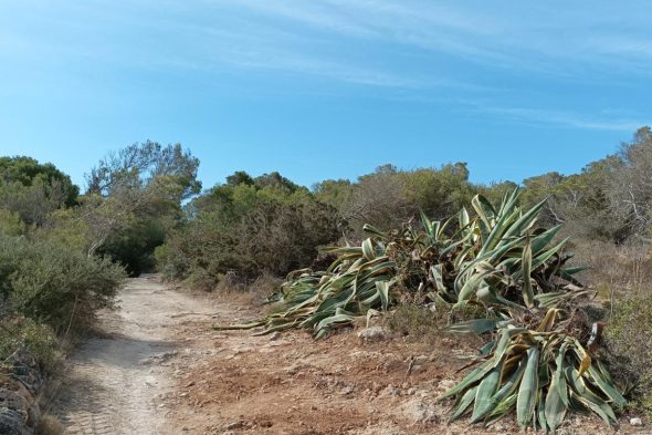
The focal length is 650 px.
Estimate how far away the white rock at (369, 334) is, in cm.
708.2
